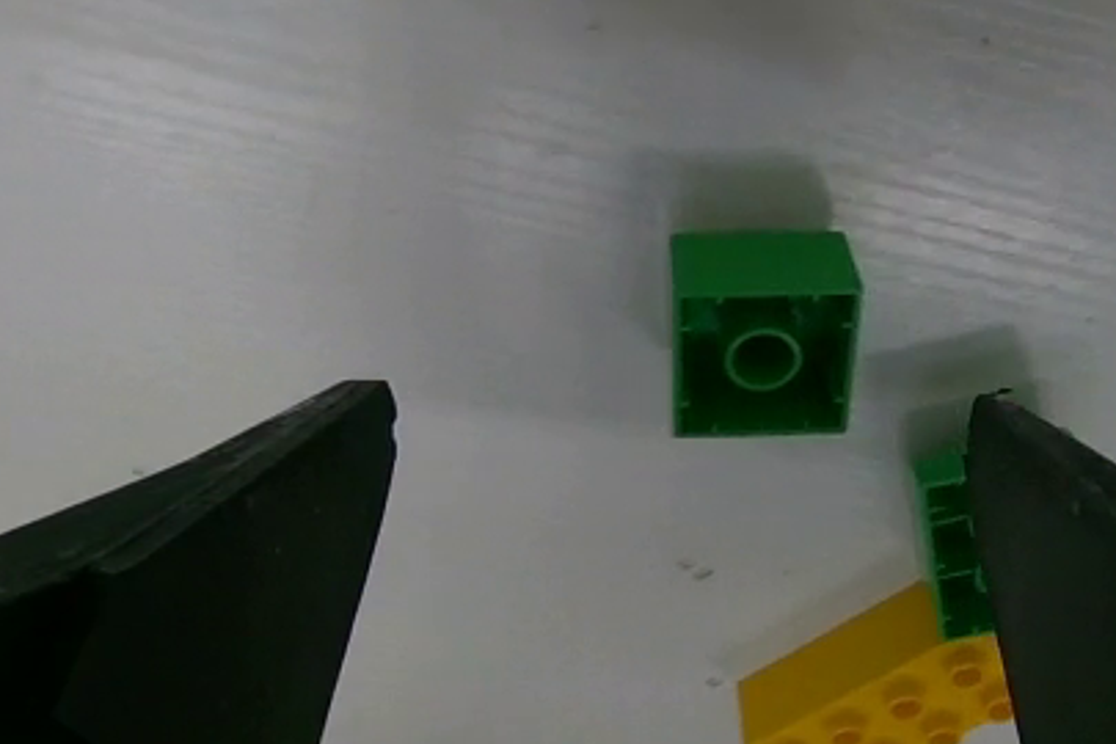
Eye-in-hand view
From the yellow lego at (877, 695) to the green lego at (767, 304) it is 10.9cm.
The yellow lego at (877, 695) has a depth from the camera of 24.3cm.
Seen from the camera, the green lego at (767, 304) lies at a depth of 18.6cm.
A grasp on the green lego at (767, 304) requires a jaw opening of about 3.1cm.
